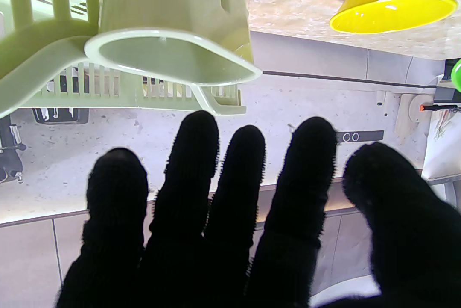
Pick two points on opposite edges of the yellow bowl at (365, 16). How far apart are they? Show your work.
Actual size: about 15.1 cm
Edge pixels: (333, 17), (445, 17)
Apparent size = 445 - 333 = 112 px
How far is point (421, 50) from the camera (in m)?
0.684
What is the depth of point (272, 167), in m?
0.705
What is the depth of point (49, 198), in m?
0.484
